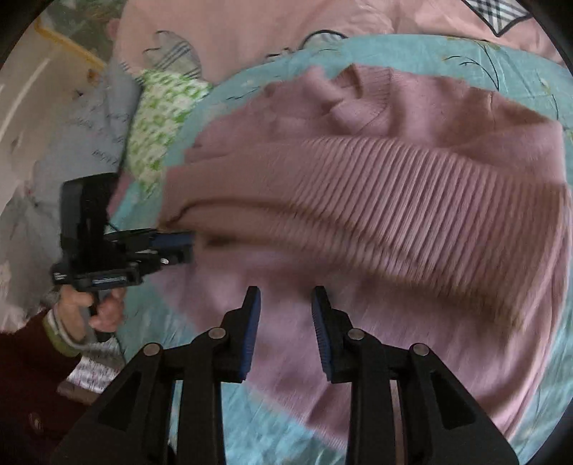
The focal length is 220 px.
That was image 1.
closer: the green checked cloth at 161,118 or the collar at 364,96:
collar
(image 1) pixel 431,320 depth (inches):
3.5
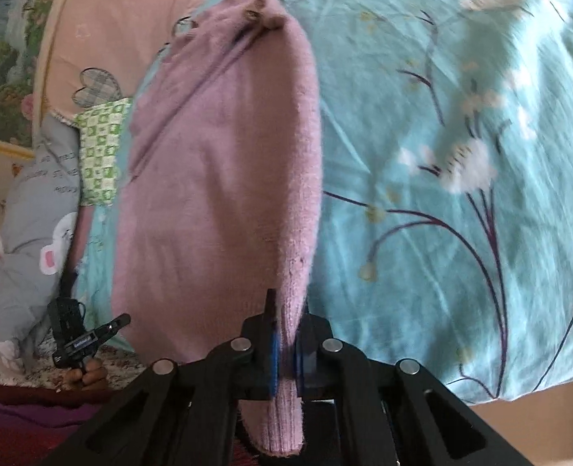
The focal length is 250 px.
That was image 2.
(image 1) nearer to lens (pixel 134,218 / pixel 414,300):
pixel 414,300
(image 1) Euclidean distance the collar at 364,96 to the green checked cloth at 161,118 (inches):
19.4
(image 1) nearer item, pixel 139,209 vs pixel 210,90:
pixel 210,90
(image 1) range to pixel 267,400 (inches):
6.2
